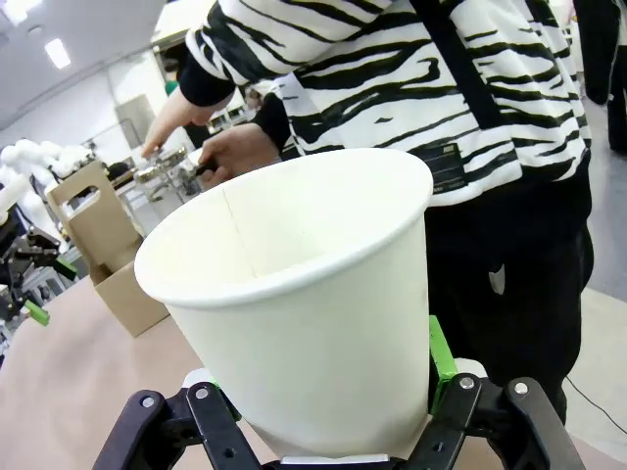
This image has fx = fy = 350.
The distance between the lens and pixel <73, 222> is 0.419 meters.
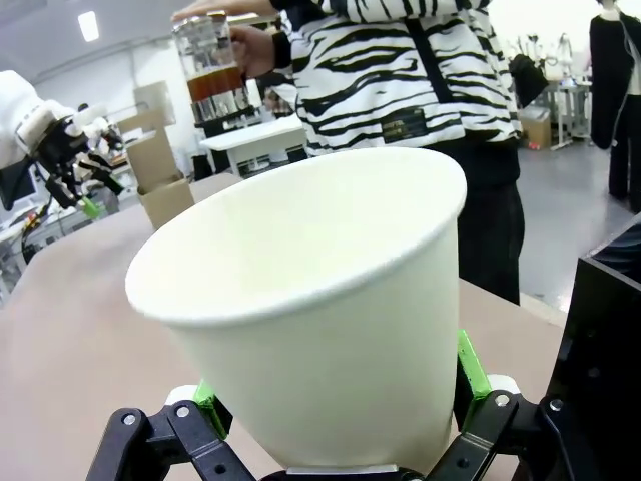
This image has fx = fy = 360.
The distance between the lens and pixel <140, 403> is 0.259 meters.
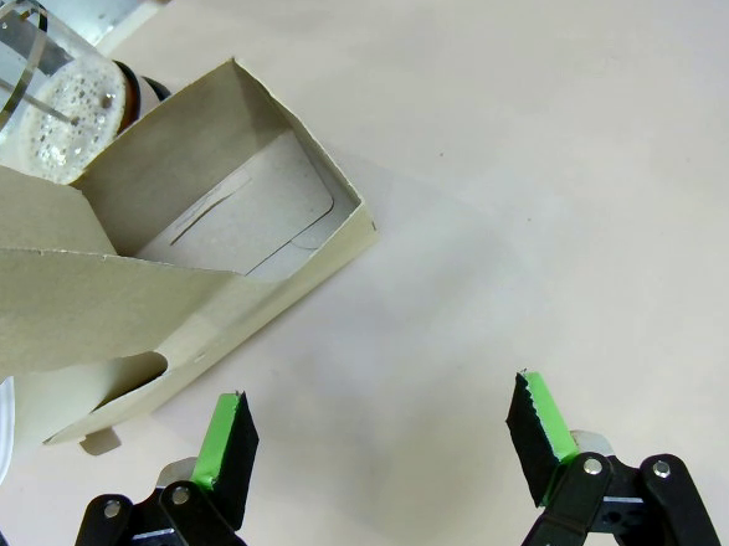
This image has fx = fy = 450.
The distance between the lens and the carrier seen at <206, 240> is 0.252 meters.
